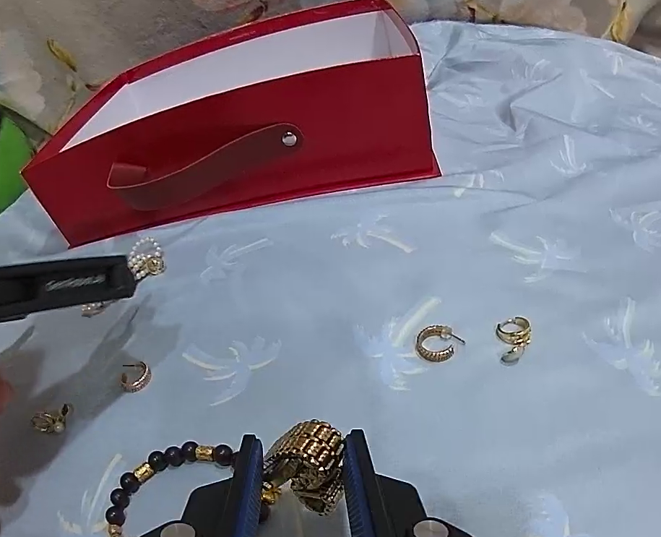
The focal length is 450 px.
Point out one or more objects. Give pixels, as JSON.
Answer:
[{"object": "gold link bracelet", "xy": [313, 464]}]

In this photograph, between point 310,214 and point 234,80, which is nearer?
point 310,214

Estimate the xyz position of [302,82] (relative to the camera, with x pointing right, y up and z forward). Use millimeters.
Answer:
(-16, 120, 270)

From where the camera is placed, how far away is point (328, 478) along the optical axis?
0.110 m

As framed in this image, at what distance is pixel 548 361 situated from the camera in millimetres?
171

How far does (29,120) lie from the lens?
595mm

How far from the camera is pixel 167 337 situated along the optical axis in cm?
23.2

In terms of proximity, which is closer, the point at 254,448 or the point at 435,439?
the point at 254,448

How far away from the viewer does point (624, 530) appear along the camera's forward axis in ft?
0.351

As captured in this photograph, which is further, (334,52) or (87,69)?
(87,69)

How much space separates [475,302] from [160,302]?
0.181m

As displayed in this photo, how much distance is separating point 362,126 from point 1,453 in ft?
0.989

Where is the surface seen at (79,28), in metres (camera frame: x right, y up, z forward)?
(-0.349, 0.367, 0.511)

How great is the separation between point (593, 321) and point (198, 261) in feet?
0.770

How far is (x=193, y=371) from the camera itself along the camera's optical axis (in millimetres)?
208

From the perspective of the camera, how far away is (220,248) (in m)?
0.290

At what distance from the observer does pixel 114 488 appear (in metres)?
0.159

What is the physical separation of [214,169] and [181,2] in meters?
0.397
